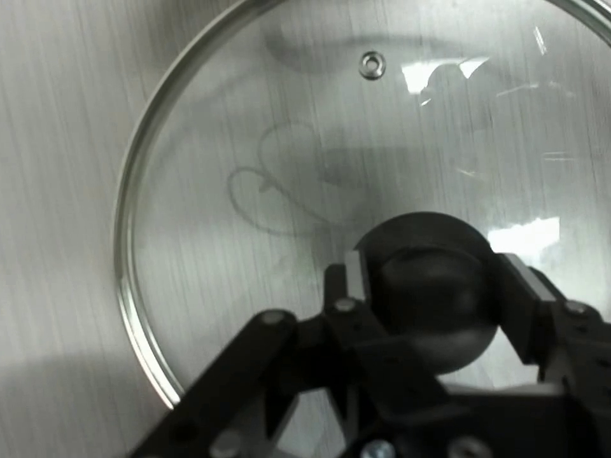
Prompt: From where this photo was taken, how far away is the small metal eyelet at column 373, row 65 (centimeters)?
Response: ~21.4 cm

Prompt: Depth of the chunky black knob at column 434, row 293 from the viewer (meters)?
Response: ~0.147 m

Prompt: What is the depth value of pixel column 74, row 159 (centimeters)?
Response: ~23.5 cm

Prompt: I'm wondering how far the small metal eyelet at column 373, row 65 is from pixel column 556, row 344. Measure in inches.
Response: ~6.0 in

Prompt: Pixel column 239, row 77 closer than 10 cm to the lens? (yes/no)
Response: No

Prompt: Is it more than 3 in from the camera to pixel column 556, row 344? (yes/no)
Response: Yes

